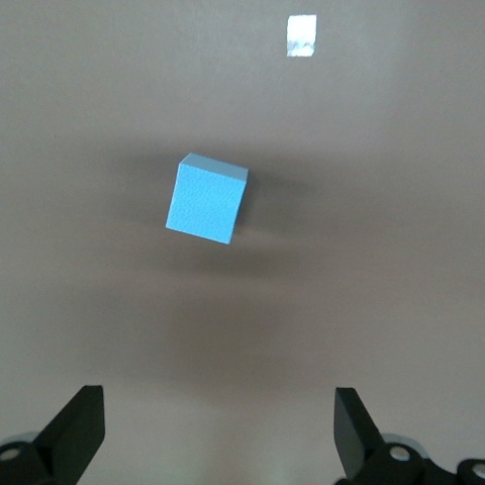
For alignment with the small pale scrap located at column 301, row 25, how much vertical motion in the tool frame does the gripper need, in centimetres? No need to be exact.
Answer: Up: 24 cm.
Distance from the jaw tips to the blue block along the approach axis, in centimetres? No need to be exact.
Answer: 18 cm.
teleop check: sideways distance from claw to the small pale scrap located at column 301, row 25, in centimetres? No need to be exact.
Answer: Right: 6 cm.
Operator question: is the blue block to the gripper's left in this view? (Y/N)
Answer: Y.
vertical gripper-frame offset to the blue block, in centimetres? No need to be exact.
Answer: Up: 10 cm.
